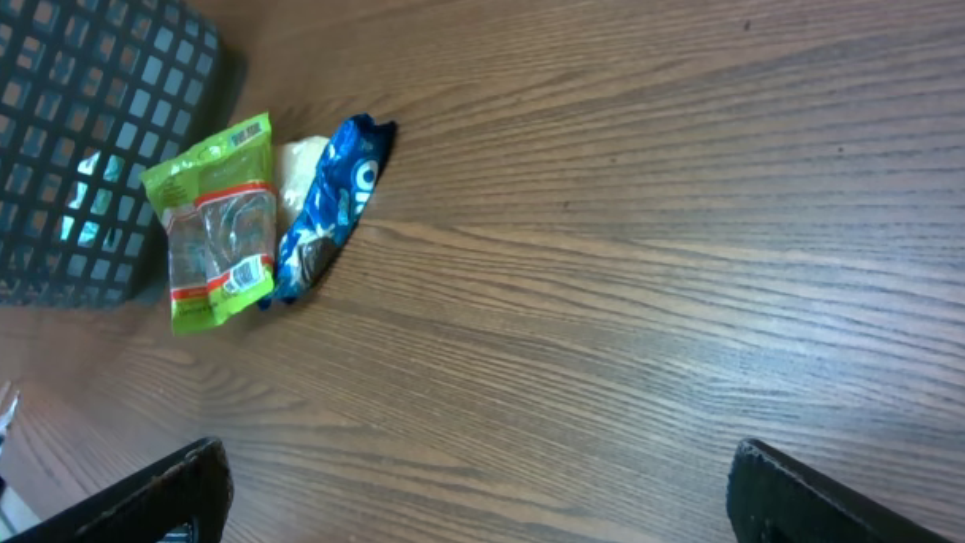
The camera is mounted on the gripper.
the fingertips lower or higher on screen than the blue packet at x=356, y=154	Lower.
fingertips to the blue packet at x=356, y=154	37.0 centimetres.
